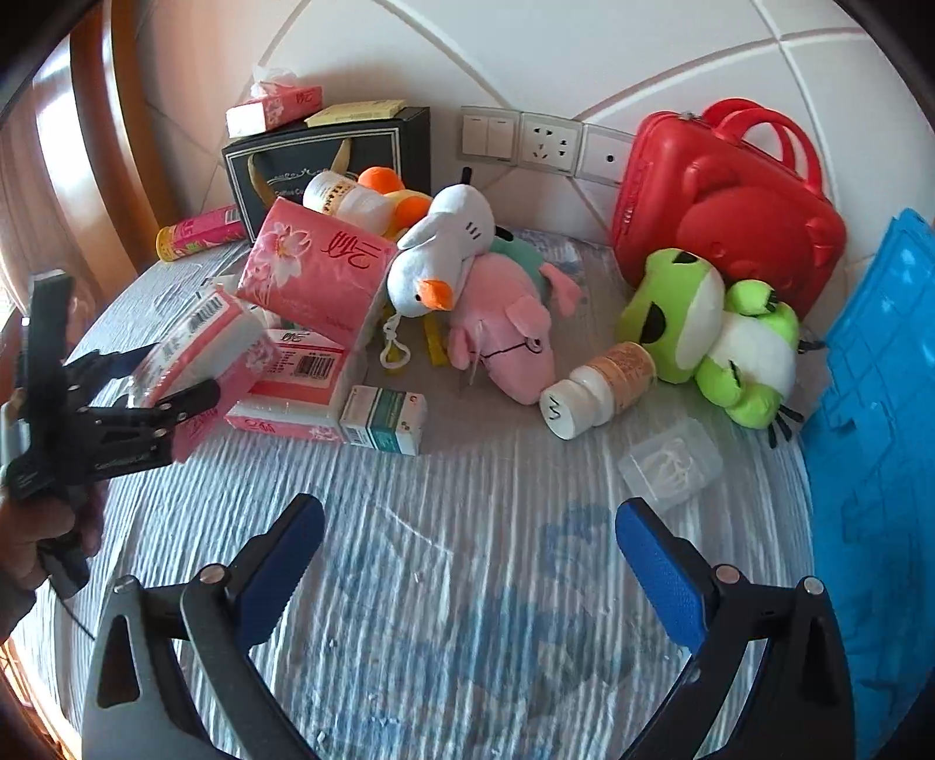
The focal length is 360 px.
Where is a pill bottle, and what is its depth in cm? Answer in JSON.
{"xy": [615, 378], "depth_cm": 27.2}
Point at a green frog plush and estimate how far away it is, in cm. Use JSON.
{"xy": [735, 341], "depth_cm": 27.1}
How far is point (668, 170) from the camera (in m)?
0.265
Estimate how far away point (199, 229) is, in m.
0.426
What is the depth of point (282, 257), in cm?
22.4
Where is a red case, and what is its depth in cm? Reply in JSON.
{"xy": [699, 191], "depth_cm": 25.9}
